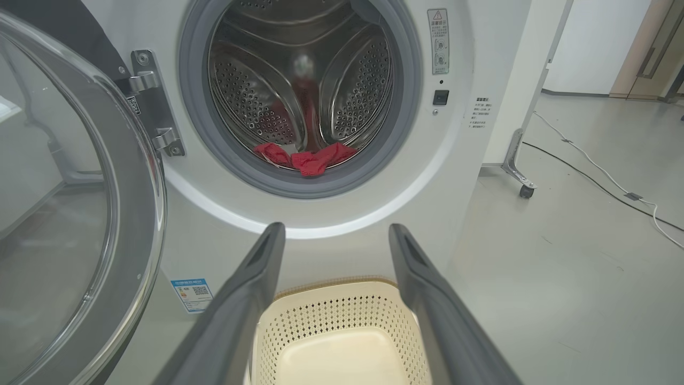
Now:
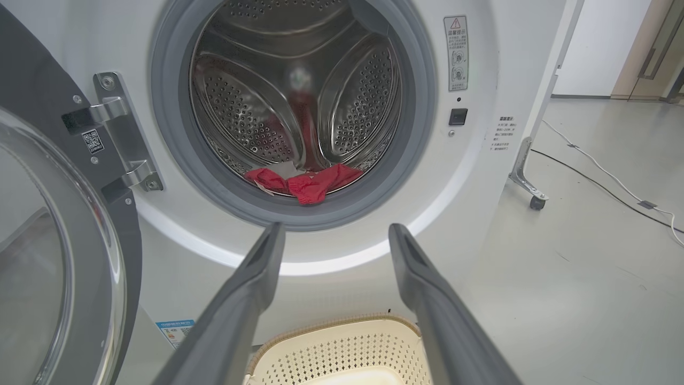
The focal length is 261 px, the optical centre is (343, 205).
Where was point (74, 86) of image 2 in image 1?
[119, 59]
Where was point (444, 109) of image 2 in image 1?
[429, 90]
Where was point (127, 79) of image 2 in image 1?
[159, 57]
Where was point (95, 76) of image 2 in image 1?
[132, 52]
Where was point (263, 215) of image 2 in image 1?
[270, 182]
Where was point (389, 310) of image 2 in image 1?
[379, 273]
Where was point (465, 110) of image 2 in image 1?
[446, 91]
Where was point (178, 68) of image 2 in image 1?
[202, 48]
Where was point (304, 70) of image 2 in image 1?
[307, 58]
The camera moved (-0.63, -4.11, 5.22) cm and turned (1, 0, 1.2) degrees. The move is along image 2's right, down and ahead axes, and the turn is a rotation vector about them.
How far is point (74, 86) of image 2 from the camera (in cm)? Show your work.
In image 1: (119, 59)
Lens distortion: too large to triangulate
Estimated depth ≈ 20.8 cm
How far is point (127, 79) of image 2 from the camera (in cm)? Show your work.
In image 1: (159, 57)
Lens distortion: too large to triangulate
Estimated depth ≈ 25.5 cm
